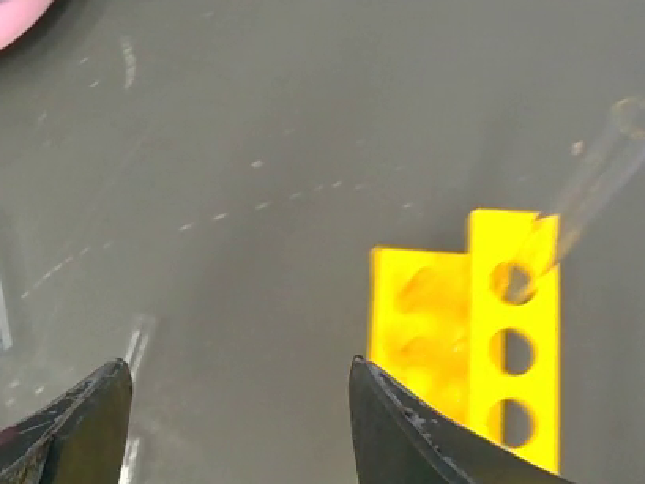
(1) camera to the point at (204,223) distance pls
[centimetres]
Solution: 40 cm
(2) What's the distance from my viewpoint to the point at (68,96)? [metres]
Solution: 0.42 m
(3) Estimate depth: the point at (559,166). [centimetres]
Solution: 41 cm
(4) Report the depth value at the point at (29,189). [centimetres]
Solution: 40 cm
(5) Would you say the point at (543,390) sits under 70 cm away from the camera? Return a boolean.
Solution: true
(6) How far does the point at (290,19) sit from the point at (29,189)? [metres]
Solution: 0.21 m
